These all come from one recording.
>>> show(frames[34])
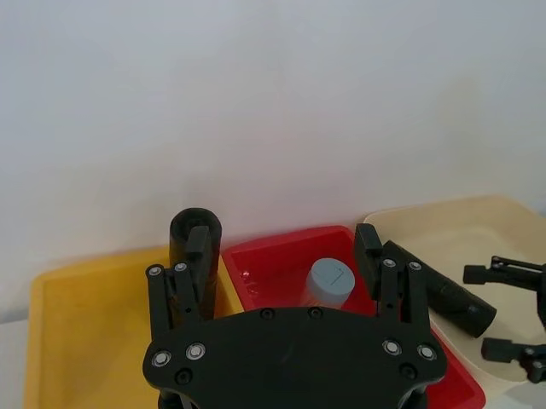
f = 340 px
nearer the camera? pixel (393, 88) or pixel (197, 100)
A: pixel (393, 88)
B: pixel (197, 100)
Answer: B
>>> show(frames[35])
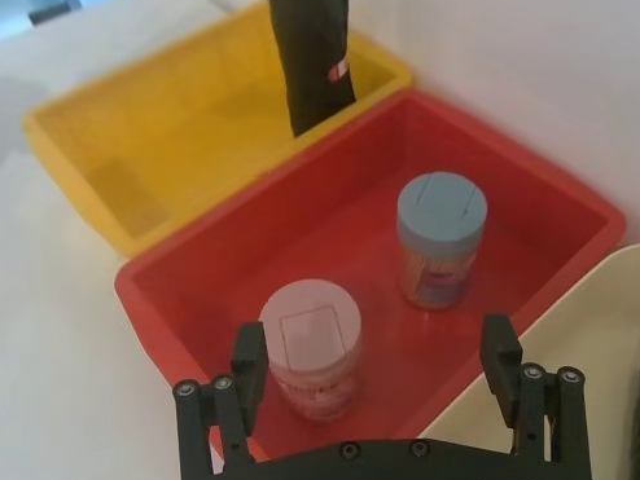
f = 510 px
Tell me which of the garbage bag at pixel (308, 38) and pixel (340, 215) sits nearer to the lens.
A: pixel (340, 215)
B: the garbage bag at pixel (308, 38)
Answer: B
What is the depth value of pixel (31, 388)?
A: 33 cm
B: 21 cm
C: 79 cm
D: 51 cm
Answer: A
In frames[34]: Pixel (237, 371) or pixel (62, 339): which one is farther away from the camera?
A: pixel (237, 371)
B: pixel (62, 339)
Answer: B
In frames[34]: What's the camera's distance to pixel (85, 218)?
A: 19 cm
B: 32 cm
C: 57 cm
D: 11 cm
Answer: B
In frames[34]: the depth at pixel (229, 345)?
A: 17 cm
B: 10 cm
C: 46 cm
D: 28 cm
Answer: B
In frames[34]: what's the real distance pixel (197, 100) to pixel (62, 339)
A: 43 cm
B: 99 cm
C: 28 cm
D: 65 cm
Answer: C
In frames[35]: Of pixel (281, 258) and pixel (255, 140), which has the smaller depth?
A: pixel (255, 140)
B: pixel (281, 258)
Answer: B
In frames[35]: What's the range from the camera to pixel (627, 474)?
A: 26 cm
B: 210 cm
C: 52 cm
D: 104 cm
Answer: A
